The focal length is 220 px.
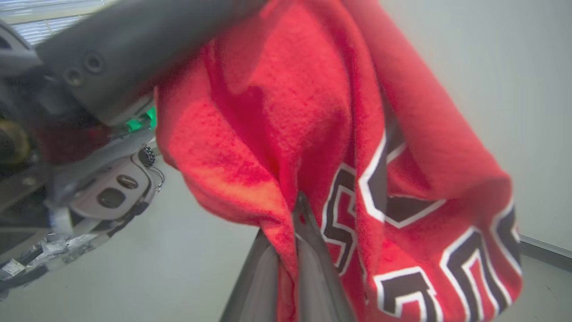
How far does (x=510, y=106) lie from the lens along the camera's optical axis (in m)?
0.464

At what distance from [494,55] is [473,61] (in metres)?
0.039

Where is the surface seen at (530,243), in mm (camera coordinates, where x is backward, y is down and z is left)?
(-536, 164, -630)

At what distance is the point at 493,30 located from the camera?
1.418ft

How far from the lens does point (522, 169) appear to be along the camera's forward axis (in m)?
0.494

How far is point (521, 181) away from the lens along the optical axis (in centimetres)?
50.4

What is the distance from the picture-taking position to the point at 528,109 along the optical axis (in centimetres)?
44.2

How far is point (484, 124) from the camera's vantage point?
51.6cm

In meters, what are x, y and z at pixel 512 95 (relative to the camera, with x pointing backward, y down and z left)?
(-0.453, -0.182, -0.492)

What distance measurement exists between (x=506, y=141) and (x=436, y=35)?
0.988 feet

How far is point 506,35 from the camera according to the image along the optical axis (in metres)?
0.420

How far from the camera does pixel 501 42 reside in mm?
431

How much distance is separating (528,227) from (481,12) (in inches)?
20.68

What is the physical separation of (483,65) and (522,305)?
22.80 inches

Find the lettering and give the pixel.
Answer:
(332, 210)
